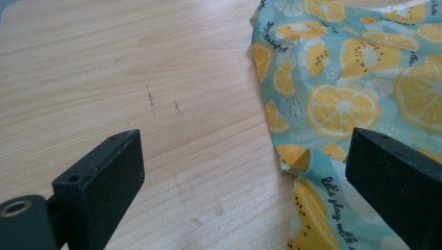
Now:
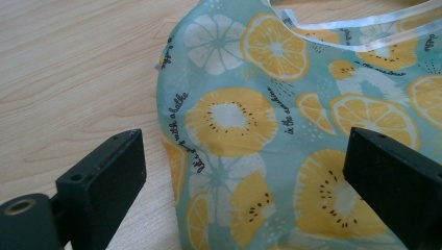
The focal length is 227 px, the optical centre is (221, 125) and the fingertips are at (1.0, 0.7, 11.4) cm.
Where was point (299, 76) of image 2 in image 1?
[340, 21]
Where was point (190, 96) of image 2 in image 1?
[275, 24]
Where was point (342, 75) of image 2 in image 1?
[369, 23]
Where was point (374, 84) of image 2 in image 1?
[392, 27]
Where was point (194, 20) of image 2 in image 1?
out of view
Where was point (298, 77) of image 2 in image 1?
[339, 21]
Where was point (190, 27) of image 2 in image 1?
out of view
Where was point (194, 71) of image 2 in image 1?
[277, 12]
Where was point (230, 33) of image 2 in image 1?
out of view
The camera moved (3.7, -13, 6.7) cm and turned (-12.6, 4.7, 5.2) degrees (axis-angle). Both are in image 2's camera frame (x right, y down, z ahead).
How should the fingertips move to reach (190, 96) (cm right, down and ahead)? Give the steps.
Match in image 1: (275, 24)
Lens distortion: small
Corrected for the turn = (275, 24) rotated by (12.6, -4.7, -5.2) degrees = (249, -46)
Shift in y = -46 − 96 = -142 px
Pixels from centre = -46 − 125 = -171 px
Depth = (focal length × move down − pixels from centre × move ahead) ÷ shift = (227 × (-13) − (-171) × 6.7) ÷ (-142) = (-2951 − (-1145.7)) ÷ (-142) = -1805.3 ÷ (-142) = 12.7 cm
Right of the camera = (x − centre x) × depth ÷ focal length = (190 − 221) × 12.7 ÷ 227 = -1.7 cm
Down from the camera = (y − centre y) × depth ÷ focal length = (96 − 125) × 12.7 ÷ 227 = -1.6 cm
From the fingertips = (right, down, depth) − fingertips = (-1.7, -1.6, 12.7) − (1.0, 0.7, 11.4) = (-2.7, -2.3, 1.3) cm
Would closing now pinch that exact spot? no
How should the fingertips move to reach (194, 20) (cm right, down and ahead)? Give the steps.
Match in image 1: out of view, so can't triangulate
Estimated depth ≈ 13.6 cm
Right of the camera = (x − centre x) × depth ÷ focal length = (194 − 221) × 13.6 ÷ 227 = -1.6 cm
Down from the camera = (y − centre y) × depth ÷ focal length = (20 − 125) × 13.6 ÷ 227 = -6.3 cm
From the fingertips = (right, down, depth) − fingertips = (-1.6, -6.3, 13.6) − (1.0, 0.7, 11.4) = (-2.6, -7.0, 2.2) cm
Would closing now pinch that exact spot? no
